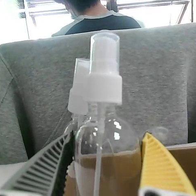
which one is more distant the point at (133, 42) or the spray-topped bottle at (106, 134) the point at (133, 42)
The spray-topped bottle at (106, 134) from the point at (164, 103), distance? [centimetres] 24.5 cm
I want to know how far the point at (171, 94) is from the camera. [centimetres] 32.5 cm
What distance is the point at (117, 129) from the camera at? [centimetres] 10.9 cm
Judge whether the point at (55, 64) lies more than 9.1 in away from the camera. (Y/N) Y
